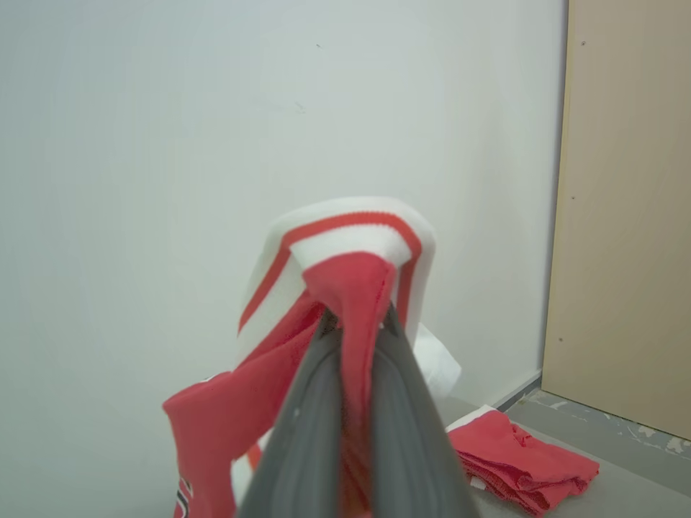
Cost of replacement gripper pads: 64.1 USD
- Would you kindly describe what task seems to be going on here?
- A gripper seems to be picking up and handling a red and white piece of clothing, perhaps to fold or sort it.
- For the wooden panel near <682, 216> and the spot at pixel <563, 334>, whose distance to the camera is larger?
- Of the wooden panel near <682, 216> and the spot at pixel <563, 334>, the more distant from the viewpoint is the spot at pixel <563, 334>.
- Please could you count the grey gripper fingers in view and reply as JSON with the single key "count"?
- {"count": 2}
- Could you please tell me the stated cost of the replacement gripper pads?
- 64.1 USD
- What's the length of the vector from the spot at pixel <305, 51> to the spot at pixel <199, 39> (cm)?
- The real-world distance between the spot at pixel <305, 51> and the spot at pixel <199, 39> is approximately 16.4 cm.
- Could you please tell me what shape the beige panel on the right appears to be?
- The beige panel looks like a tall, flat rectangle.
